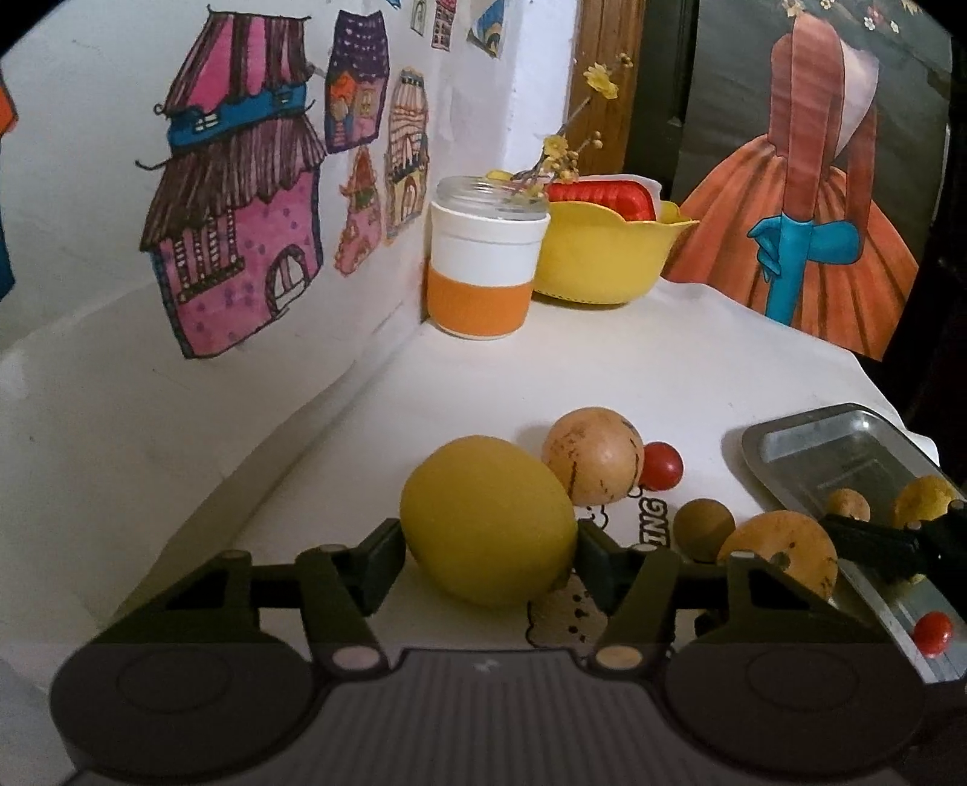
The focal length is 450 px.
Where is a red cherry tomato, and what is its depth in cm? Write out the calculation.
Pixel: (660, 465)
Opposite edges: (659, 491), (666, 442)
Size in the image = √((666 − 659)² + (491 − 442)²) = 49 px
Physical size ≈ 2.4 cm
Distance from the camera = focal length × physical size ÷ size in the image = 450 × 2.4 ÷ 49 = 22.0 cm
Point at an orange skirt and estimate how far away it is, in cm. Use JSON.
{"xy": [737, 224], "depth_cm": 64.3}
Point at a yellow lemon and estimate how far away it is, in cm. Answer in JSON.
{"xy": [486, 522], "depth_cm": 12.3}
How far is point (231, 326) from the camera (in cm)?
12.9
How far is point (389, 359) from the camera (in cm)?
28.0
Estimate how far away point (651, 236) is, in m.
0.33
